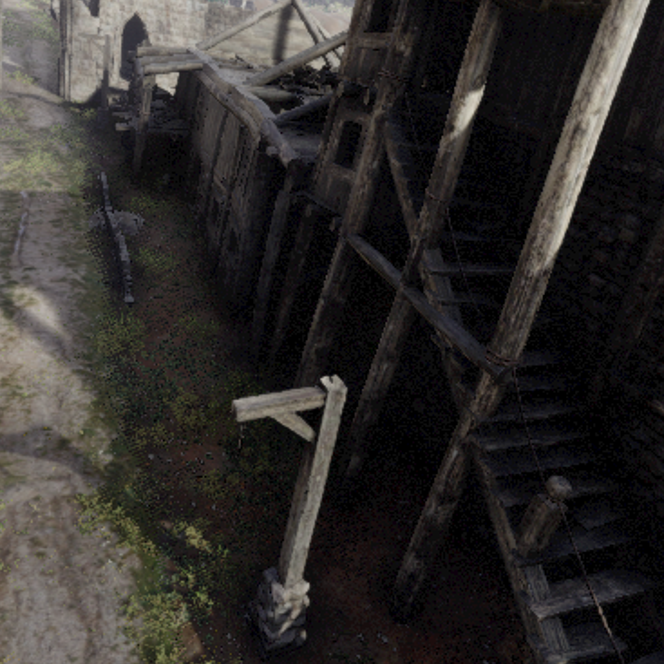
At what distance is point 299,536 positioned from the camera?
897 cm

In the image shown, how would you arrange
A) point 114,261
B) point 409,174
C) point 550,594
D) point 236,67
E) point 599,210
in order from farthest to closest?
point 236,67 > point 114,261 > point 409,174 > point 599,210 > point 550,594

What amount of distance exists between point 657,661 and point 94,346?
496 inches

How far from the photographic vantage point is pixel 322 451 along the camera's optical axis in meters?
8.26

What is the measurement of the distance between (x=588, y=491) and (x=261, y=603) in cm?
523

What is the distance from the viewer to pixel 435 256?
978cm

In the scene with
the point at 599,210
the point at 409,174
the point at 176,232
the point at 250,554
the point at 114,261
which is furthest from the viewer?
the point at 176,232

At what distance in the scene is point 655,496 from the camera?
9.02 m

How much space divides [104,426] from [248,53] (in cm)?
2110

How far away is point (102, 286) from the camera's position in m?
17.0

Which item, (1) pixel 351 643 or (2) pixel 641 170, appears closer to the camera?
(2) pixel 641 170

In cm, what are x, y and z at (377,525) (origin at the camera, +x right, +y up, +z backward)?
(83, -373, -1242)

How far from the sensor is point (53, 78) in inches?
1287

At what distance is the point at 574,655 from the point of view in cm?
806

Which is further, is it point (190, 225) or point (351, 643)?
point (190, 225)

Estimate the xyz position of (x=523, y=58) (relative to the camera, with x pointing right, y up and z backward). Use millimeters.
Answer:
(3550, 5105, -10375)

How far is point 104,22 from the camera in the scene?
29.1m

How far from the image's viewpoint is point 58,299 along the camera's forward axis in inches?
623

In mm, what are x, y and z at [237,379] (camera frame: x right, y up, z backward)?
(-2477, -1115, -15145)

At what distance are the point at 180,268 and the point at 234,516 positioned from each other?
9.80 meters

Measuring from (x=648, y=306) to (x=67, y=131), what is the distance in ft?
88.4

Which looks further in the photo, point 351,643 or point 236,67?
point 236,67

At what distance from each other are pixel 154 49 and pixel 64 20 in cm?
827
